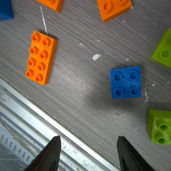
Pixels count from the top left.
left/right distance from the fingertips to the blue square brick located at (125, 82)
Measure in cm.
Right: 3.5 centimetres
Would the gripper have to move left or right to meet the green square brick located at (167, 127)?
Right
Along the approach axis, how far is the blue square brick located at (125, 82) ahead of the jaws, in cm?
3.2 centimetres
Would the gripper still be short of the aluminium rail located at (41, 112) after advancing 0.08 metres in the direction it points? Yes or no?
No
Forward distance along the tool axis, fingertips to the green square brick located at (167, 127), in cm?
0.9 centimetres
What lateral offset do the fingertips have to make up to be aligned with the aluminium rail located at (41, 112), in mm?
Left: 86 millimetres
